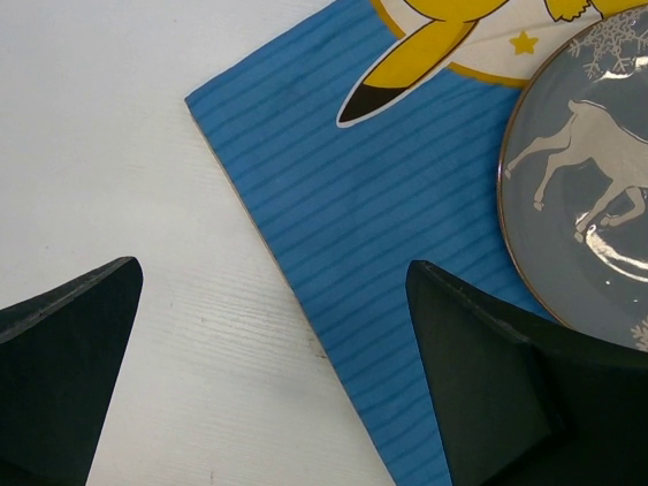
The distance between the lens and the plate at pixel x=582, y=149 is 0.272 metres.
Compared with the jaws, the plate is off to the right.
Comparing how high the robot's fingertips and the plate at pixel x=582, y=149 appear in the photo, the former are lower.
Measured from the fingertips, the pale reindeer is 0.251 metres away.
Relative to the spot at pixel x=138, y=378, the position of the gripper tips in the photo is higher.
